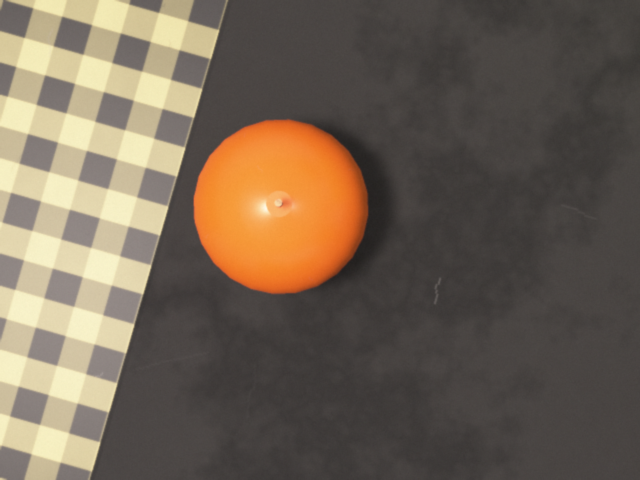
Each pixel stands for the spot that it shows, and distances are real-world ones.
Kindly provide the distance between the point at <344, 259> and the point at <322, 184>.

Close to 3.1 centimetres.

distance camera the point at <322, 184>

54.9 centimetres or so.

Taking the point at <607, 443> as the reference, how far behind it is the point at <145, 269> in depth?

Around 63.9 centimetres, I think.

Where along the depth axis is the point at <277, 181>, counting from the camera?

Approximately 54.7 centimetres.

Based on this photo, what's the distance between the point at <312, 241> and the point at <145, 269>?

They're about 70.5 centimetres apart.

How far off is the point at <607, 443> from the point at <291, 7>?

Around 20.3 centimetres.

